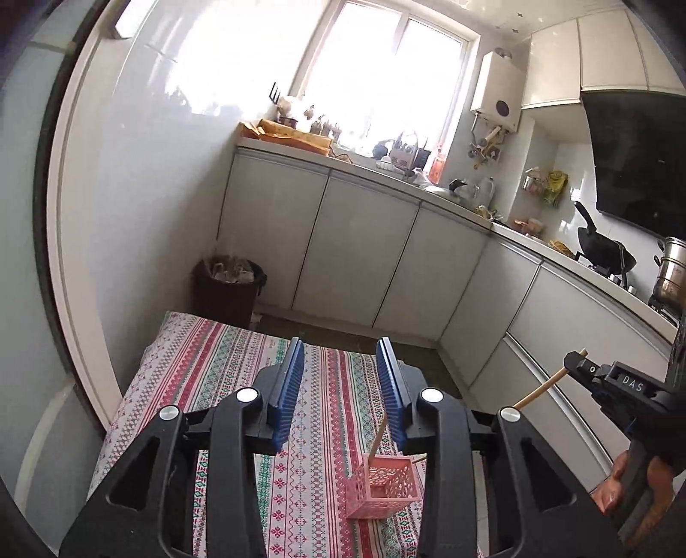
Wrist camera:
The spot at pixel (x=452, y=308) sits 126.5 cm from the camera.
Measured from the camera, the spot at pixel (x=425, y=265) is 115.7 cm away.
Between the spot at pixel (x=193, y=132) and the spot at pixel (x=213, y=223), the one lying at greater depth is the spot at pixel (x=213, y=223).
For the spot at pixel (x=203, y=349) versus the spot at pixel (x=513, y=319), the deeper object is the spot at pixel (x=513, y=319).
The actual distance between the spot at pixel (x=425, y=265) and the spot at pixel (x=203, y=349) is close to 96.8 cm.
